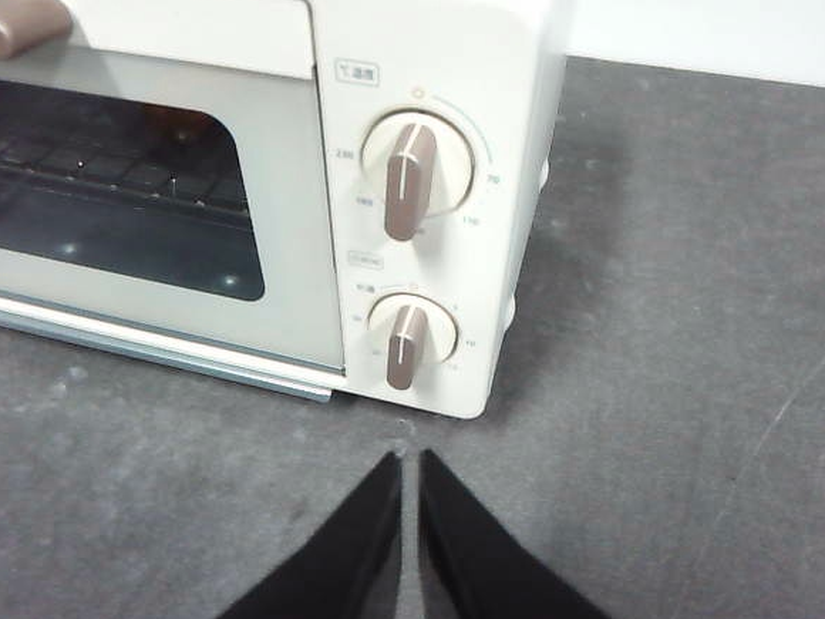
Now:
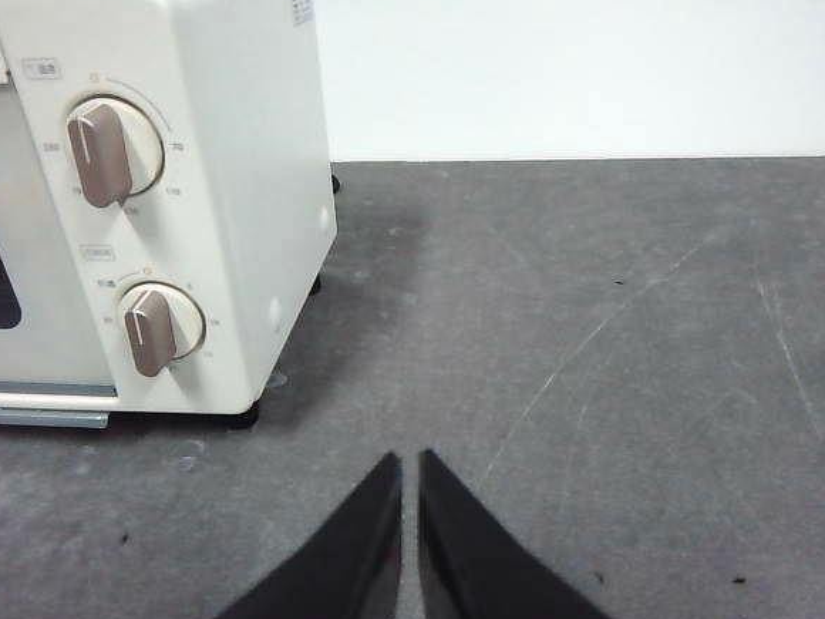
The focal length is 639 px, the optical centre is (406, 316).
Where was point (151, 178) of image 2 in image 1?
[451, 204]
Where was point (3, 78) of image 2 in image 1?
[307, 74]
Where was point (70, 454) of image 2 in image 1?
[285, 414]
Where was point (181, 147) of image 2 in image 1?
[497, 180]
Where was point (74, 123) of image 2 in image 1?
[399, 158]
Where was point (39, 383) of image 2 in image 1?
[266, 349]
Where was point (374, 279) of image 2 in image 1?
[574, 233]
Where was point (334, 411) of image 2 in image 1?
[545, 410]
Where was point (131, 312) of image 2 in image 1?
[398, 335]
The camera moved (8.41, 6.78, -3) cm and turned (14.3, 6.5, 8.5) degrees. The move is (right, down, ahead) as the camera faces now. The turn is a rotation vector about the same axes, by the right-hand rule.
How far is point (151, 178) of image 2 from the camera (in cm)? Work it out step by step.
In image 1: (451, 204)
Lens distortion: small
With the camera's turn undone = (451, 204) rotated by (-14.3, -6.5, -8.5) degrees = (373, 364)
Disparity in x = 373 - 151 = 222 px
Pixels from centre = 373 - 406 = -33 px
Depth = (focal length * move right - pixels from centre * move ahead) / disparity = (639 * 8.41 - (-33) * (-3)) / 222 = (5373.99 - 99) / 222 = 5274.99 / 222 = 23.8 cm
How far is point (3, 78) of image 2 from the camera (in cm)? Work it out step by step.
In image 1: (307, 74)
Lens distortion: small
With the camera's turn undone = (307, 74) rotated by (-14.3, -6.5, -8.5) degrees = (217, 261)
Disparity in x = 217 - 3 = 214 px
Pixels from centre = 217 - 406 = -189 px
Depth = (focal length * move right - pixels from centre * move ahead) / disparity = (639 * 8.41 - (-189) * (-3)) / 214 = (5373.99 - 567) / 214 = 4806.99 / 214 = 22.5 cm
